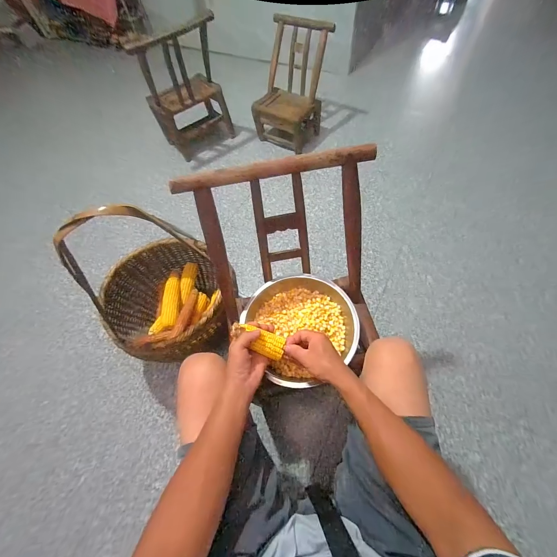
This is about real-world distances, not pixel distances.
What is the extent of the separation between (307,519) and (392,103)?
250.8 centimetres

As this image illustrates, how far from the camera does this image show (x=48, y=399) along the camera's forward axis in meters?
0.994

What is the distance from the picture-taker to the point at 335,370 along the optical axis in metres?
0.467

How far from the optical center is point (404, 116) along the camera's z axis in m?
2.116

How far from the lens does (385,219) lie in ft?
3.930

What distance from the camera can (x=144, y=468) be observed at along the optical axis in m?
0.858

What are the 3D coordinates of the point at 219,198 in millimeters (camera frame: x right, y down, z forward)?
(-303, -418, 1373)

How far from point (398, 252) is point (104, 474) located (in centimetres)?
130.1

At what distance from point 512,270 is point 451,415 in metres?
0.614

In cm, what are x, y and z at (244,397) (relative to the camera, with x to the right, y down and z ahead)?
(-5.9, 20.8, 46.9)

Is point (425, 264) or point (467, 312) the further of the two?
point (425, 264)

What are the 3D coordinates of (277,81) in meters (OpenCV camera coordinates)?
(-0.003, -1.018, 1.337)

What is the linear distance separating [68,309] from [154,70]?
1.083 meters

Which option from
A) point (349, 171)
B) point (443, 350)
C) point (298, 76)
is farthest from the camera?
point (298, 76)

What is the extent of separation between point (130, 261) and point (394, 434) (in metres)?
0.886

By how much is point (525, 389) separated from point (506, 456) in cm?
21.7

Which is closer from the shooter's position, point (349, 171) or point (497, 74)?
point (349, 171)

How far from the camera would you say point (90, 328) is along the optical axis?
1111 mm

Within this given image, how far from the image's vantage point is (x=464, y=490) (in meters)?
0.318

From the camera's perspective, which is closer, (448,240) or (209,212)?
(209,212)

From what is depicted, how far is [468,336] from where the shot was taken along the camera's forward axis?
0.935 m

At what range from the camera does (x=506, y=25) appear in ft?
4.618

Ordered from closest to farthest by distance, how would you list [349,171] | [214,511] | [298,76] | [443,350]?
1. [214,511]
2. [349,171]
3. [443,350]
4. [298,76]
